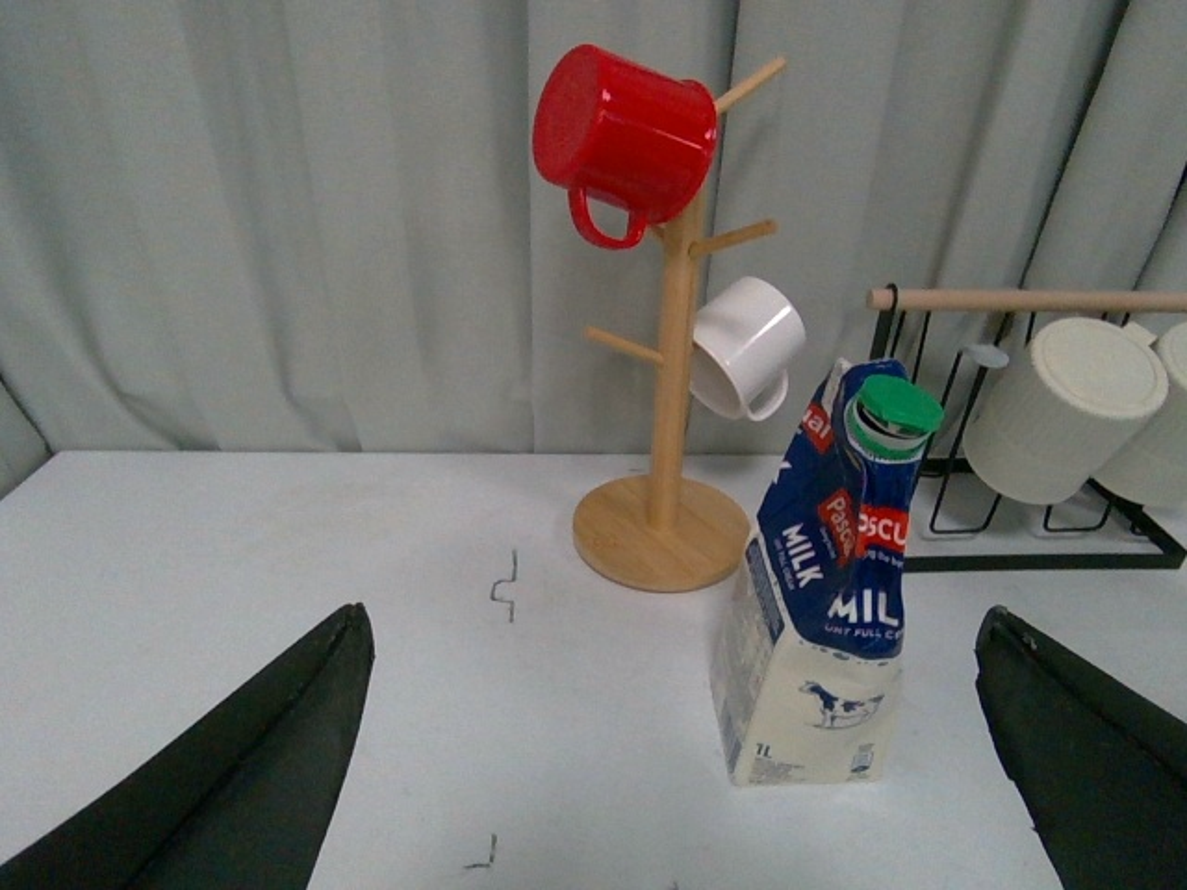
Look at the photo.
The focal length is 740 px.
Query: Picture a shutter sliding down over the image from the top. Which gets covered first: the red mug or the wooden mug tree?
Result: the red mug
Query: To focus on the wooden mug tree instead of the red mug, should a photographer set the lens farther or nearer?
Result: farther
